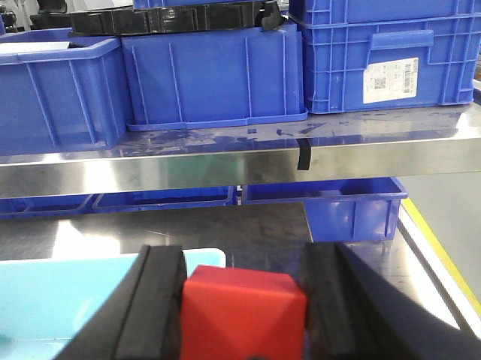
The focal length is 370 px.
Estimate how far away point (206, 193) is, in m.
1.275
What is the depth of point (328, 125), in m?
0.684
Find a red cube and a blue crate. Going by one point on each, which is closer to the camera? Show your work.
Red cube: at (241, 314), depth ≈ 9.9 cm
Blue crate: at (236, 78), depth ≈ 70.3 cm
Compare the depths: 9.9 < 70.3
Answer: red cube
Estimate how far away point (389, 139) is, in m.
0.567
